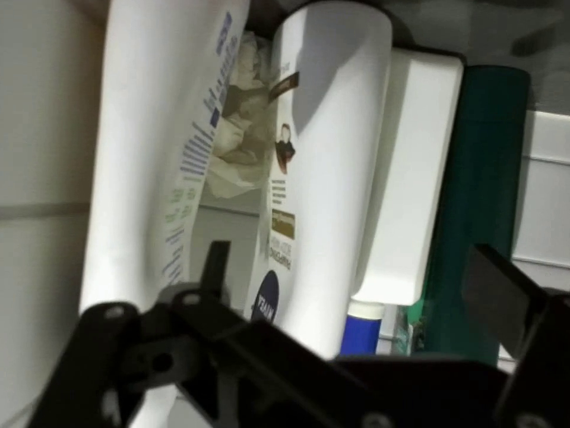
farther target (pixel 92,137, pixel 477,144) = Pixel 477,144.
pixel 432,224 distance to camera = 23.2 cm.
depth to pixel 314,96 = 18.9 cm.
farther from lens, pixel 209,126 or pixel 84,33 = Pixel 209,126.
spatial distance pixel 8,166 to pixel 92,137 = 4.8 cm.
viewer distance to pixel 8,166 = 12.6 cm.
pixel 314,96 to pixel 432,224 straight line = 9.6 cm.
